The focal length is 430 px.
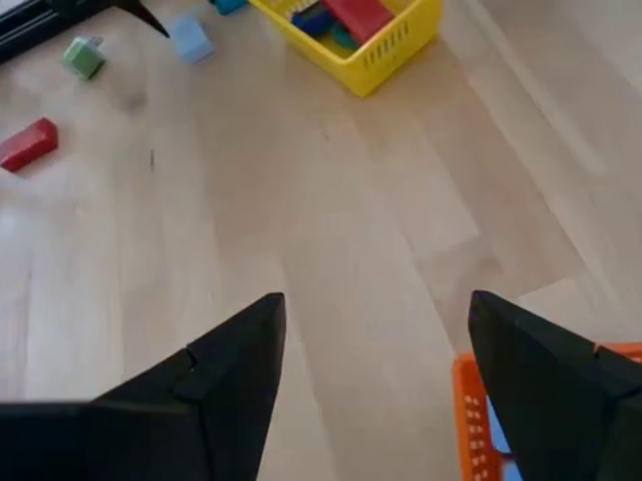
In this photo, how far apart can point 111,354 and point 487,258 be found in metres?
0.290

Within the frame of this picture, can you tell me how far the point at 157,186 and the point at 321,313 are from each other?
0.209m

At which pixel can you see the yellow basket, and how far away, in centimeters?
[357, 34], 35.4 centimeters

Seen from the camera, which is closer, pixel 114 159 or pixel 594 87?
pixel 594 87

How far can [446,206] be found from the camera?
0.991ft

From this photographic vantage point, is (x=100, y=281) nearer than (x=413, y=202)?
No

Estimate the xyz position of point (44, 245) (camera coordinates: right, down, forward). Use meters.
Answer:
(-0.262, 0.004, 0.424)

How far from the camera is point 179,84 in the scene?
455 mm

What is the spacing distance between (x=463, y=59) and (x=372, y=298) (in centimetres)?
21.2

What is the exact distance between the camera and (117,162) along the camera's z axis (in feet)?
1.438

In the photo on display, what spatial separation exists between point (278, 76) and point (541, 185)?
256mm

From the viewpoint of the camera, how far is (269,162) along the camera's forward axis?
37.2cm

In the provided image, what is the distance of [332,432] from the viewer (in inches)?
10.50

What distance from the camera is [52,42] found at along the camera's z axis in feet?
1.893

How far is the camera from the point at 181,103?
0.443m

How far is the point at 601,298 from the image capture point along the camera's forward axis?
0.245 m

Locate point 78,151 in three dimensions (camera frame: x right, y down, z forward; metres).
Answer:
(-0.254, -0.094, 0.466)

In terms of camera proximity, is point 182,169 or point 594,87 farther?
point 182,169
